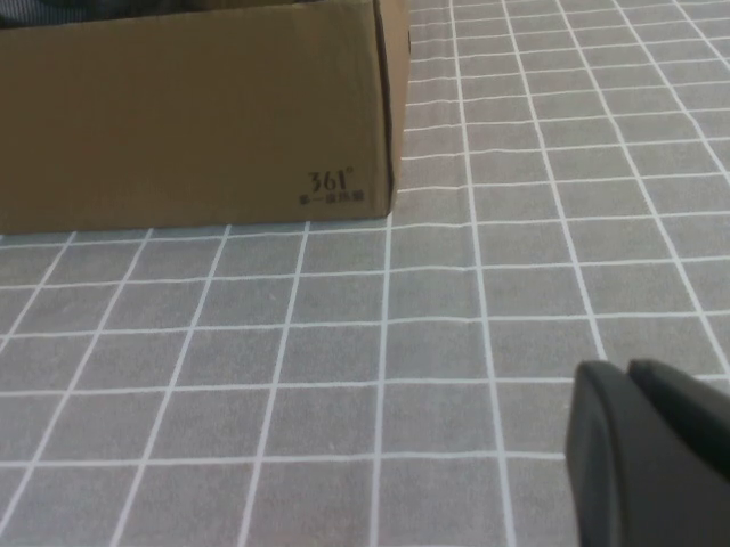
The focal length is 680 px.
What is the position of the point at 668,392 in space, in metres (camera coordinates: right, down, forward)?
(0.046, 0.016, 0.101)

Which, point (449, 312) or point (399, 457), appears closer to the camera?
point (399, 457)

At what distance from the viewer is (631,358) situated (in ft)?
1.00

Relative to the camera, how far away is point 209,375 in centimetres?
31.9

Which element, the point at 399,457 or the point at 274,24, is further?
the point at 274,24

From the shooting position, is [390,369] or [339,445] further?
[390,369]

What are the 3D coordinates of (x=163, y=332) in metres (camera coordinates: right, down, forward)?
(-0.096, 0.026, 0.346)

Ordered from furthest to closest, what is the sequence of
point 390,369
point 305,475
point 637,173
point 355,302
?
point 637,173, point 355,302, point 390,369, point 305,475

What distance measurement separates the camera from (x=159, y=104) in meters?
0.36

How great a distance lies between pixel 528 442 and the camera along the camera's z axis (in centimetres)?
27.3

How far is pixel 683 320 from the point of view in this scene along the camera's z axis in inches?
12.50

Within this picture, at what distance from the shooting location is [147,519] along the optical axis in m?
0.26

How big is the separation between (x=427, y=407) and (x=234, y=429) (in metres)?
0.08

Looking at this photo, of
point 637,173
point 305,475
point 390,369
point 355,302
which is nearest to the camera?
point 305,475

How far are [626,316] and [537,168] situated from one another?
0.452 feet

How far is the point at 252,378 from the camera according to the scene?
315 millimetres

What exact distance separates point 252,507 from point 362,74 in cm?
21.0

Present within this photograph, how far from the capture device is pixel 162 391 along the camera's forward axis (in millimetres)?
315

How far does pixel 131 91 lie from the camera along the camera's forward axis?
0.36 m

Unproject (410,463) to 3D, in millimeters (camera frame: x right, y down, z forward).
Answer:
(22, 72, 271)

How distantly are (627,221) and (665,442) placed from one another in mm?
318

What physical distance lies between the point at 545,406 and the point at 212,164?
0.725 feet

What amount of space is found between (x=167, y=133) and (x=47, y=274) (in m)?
0.11
